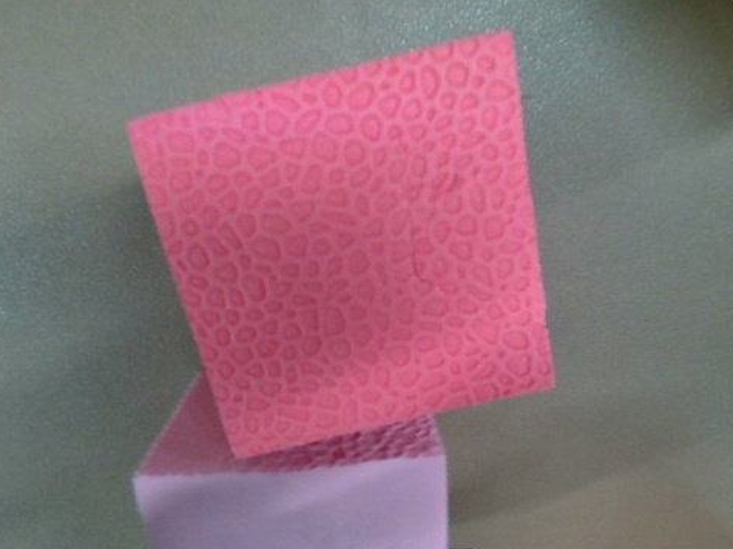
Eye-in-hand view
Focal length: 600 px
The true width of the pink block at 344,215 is 5.6 centimetres.
